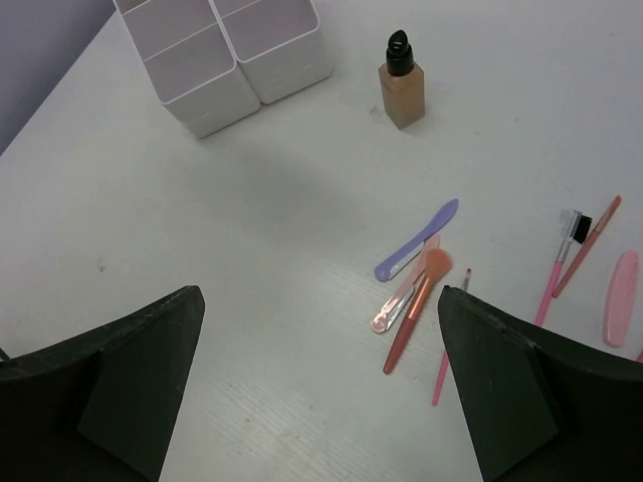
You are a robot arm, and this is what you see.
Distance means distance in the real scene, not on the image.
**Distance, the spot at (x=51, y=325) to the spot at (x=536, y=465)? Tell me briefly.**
Roughly 50.3 centimeters.

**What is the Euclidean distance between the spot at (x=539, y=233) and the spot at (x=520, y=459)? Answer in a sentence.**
It comes to 30.1 centimeters.

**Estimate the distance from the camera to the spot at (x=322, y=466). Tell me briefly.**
Maybe 32.4 centimeters.

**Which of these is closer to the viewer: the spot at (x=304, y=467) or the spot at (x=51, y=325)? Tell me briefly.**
Looks like the spot at (x=304, y=467).

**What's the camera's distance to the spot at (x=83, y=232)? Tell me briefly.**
Roughly 47.7 centimeters from the viewpoint.

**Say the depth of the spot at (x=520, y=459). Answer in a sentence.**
Its depth is about 8.7 centimeters.

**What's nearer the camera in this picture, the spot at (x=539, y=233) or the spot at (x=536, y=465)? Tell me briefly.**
the spot at (x=536, y=465)

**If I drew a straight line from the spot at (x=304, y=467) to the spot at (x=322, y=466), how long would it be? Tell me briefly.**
Straight line: 1.5 centimeters.

